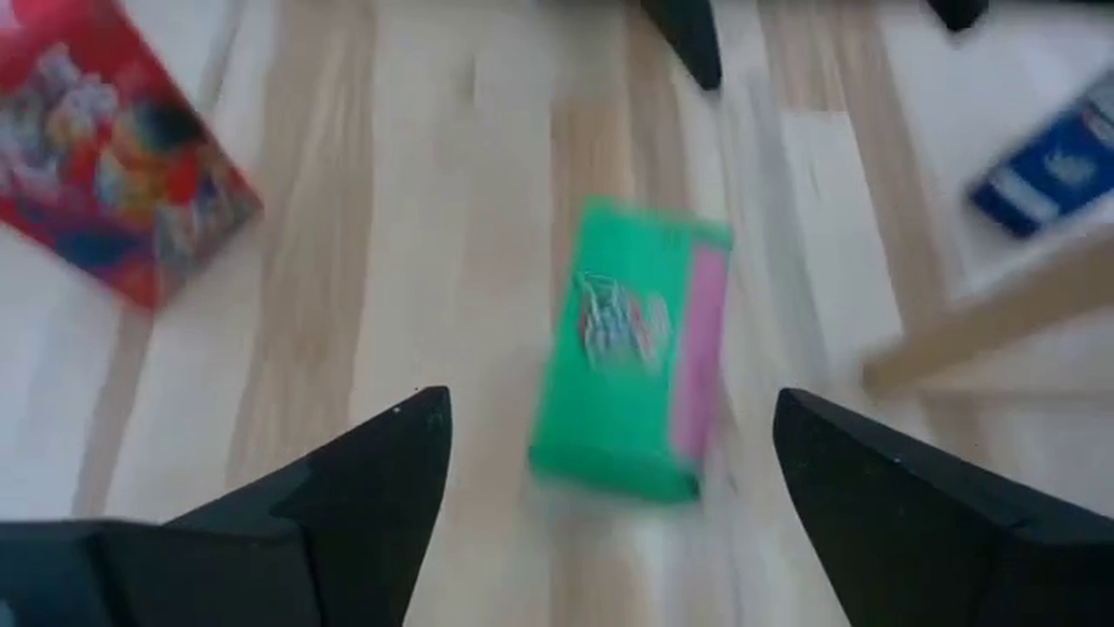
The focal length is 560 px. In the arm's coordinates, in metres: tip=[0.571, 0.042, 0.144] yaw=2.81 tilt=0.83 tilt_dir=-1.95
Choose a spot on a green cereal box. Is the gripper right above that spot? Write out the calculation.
Green cereal box: pixel (630, 349)
Going straight down, the gripper lands at: (598, 449)
Offset right in the image ≈ 0.009 m
Offset up in the image ≈ 0.026 m
Image right, in the arm's axes = (cos(yaw), sin(yaw)) = (cos(2.81), sin(2.81)) = (-0.946, 0.326)
Image up, in the arm's axes = (-sin(yaw), cos(yaw)) = (-0.326, -0.946)
Move = offset right * image right + offset up * image up = 0.009 * (-0.946, 0.326) + 0.026 * (-0.326, -0.946) = (-0.017, -0.022) m
New position = tip + move = (0.571, 0.042) + (-0.017, -0.022) = (0.554, 0.020) m
Length of the move = sqrt((-0.017)^2 + (-0.022)^2) = 0.028 m
Lined up (within 0.02 m)? 0.028 >= 0.02, so no
